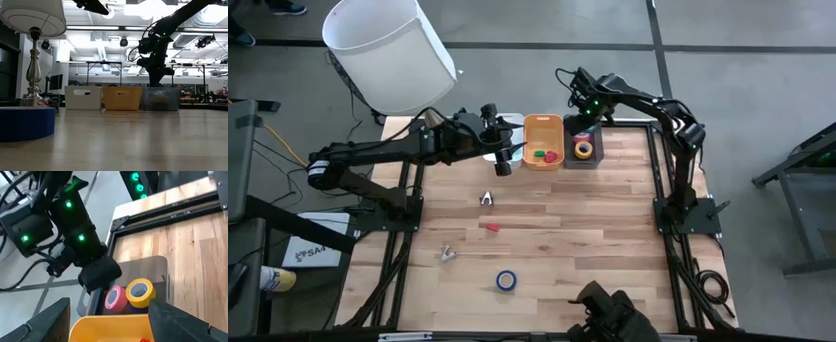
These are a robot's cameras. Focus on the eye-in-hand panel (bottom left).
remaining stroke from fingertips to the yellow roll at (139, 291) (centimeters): 32.1
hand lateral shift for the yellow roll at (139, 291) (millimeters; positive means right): +93
